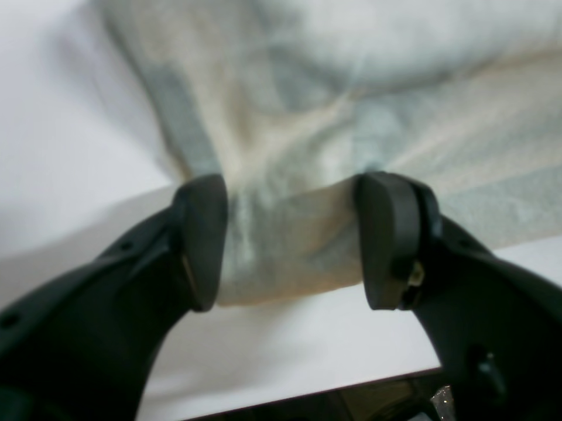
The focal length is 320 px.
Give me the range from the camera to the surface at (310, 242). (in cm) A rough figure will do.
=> 14
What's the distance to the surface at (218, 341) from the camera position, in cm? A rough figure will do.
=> 16
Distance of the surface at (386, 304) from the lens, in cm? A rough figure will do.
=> 9
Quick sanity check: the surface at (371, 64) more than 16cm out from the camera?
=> No
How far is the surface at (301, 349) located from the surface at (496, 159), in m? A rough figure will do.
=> 0.12
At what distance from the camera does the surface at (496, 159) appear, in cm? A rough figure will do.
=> 12
